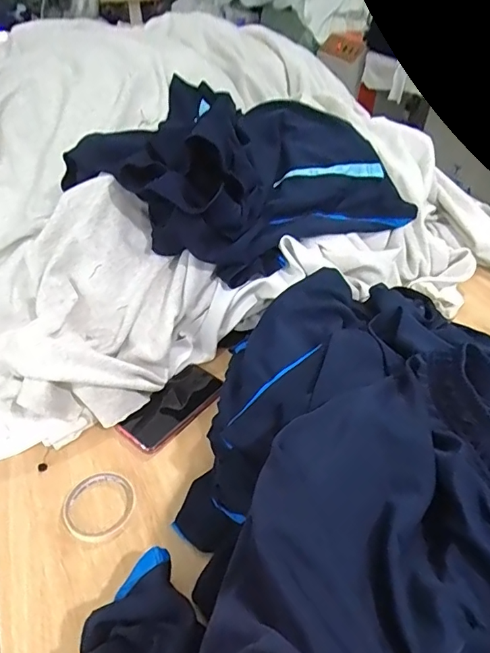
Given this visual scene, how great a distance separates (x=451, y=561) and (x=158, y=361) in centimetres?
46.1

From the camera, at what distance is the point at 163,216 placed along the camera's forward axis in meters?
0.67

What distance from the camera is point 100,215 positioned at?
689 millimetres

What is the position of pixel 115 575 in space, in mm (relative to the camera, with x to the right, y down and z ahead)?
(-148, 286, 532)

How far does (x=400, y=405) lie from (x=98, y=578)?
0.39 m

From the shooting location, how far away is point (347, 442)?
16.33 inches

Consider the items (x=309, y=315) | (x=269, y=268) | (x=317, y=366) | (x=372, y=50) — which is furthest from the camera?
(x=372, y=50)

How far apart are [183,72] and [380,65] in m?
1.72

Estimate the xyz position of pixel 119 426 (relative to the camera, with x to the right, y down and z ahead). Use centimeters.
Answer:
(-17.8, 14.2, 66.0)

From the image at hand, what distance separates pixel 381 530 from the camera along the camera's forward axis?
1.207ft

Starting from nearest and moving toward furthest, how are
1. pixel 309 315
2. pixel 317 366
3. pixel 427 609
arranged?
pixel 427 609, pixel 317 366, pixel 309 315

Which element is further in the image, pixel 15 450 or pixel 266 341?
pixel 15 450

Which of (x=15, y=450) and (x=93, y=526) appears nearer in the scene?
(x=93, y=526)

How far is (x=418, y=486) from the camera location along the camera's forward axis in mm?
394

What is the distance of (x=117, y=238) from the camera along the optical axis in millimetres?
692

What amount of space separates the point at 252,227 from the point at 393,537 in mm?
513

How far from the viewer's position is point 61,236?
2.244 feet

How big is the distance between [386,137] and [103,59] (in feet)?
1.83

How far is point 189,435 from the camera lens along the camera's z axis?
2.206 ft

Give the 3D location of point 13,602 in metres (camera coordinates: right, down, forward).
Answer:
(-0.260, 0.309, 0.521)

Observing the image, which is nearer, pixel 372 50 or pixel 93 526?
pixel 93 526

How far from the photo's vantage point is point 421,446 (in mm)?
415

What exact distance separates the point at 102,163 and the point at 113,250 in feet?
0.52
